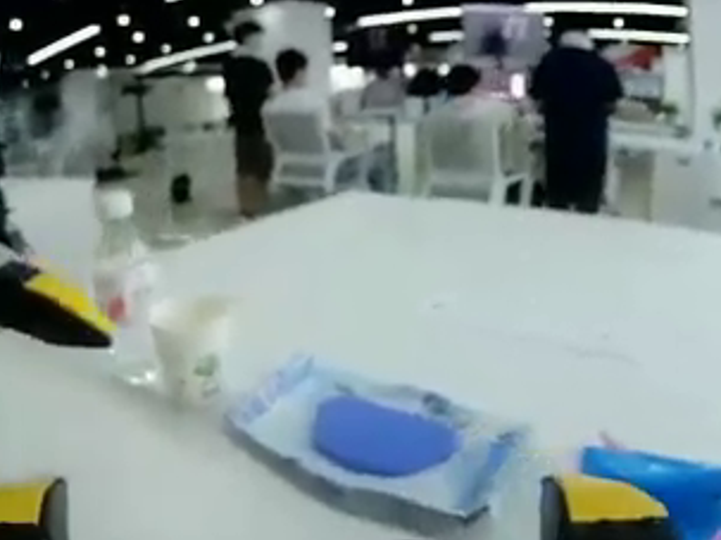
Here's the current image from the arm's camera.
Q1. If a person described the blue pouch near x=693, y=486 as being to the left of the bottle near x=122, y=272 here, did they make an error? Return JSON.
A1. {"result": "yes"}

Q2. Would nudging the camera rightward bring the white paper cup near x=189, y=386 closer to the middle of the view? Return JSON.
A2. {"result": "no"}

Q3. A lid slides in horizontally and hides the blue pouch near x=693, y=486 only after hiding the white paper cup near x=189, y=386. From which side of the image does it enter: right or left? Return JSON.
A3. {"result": "left"}

